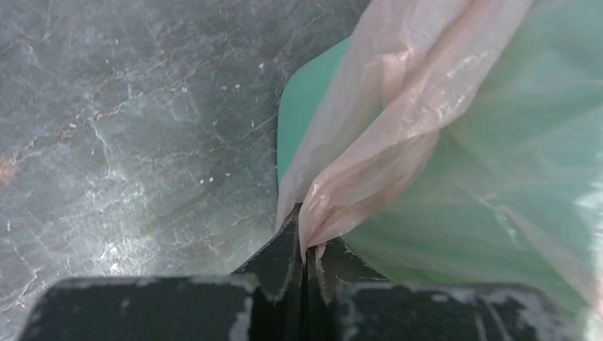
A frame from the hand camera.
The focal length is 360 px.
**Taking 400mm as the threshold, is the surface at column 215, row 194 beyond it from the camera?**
no

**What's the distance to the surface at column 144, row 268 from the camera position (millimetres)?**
281mm

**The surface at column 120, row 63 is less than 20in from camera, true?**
yes

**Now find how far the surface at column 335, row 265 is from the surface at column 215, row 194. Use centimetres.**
22.2cm

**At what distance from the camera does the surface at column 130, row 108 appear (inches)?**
10.5in

